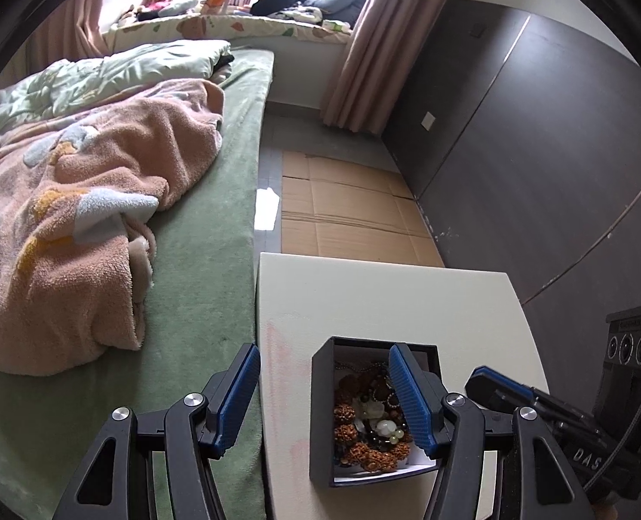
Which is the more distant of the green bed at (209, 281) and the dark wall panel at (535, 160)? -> The dark wall panel.
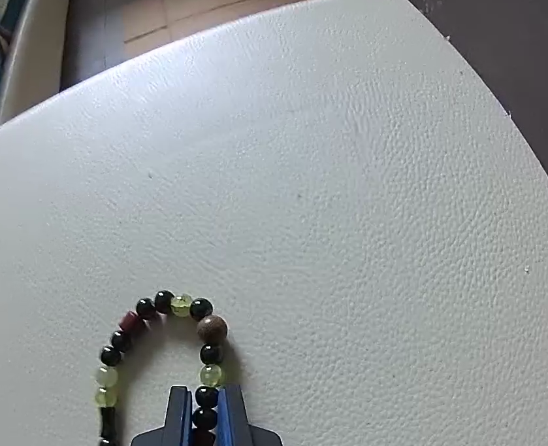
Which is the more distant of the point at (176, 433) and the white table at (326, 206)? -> The white table at (326, 206).
